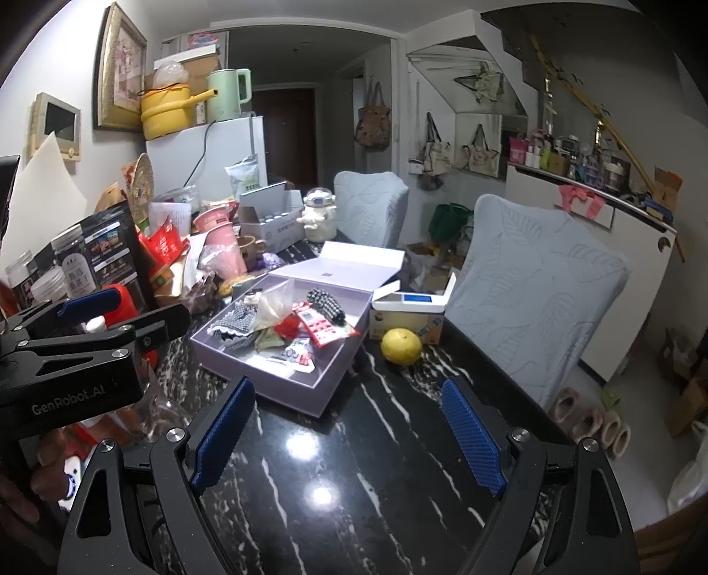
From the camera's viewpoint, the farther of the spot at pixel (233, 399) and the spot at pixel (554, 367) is the spot at pixel (554, 367).
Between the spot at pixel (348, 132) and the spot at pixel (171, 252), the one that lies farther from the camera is the spot at pixel (348, 132).
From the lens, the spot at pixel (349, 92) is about 2526 millimeters away.
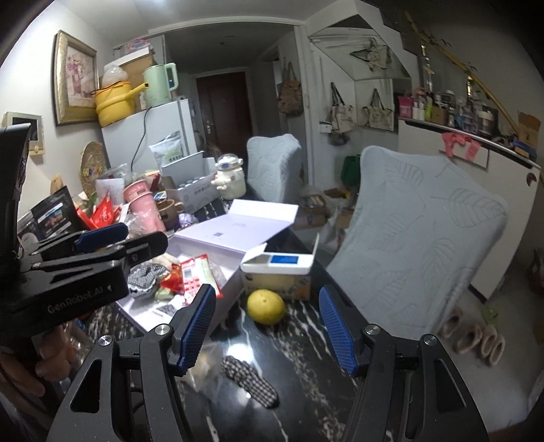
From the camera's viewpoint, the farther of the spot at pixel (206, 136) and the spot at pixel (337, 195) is the spot at pixel (206, 136).
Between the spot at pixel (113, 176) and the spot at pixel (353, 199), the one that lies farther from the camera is the spot at pixel (353, 199).
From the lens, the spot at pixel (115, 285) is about 83 millimeters away.
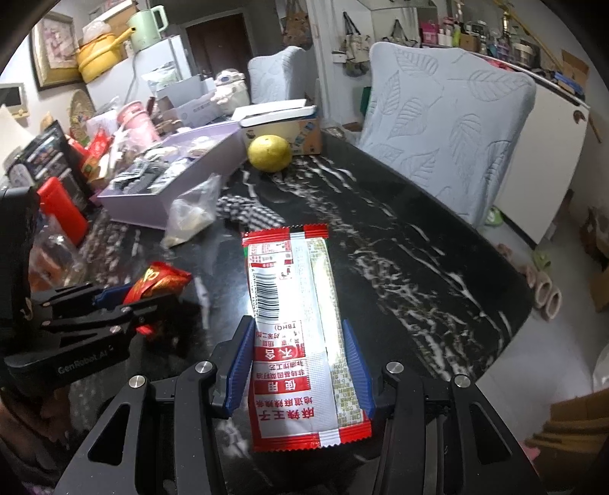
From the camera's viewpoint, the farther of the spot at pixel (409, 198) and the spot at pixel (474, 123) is the spot at pixel (474, 123).
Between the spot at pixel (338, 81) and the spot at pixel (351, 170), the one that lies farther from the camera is the spot at pixel (338, 81).
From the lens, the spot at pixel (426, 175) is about 435 millimeters away.
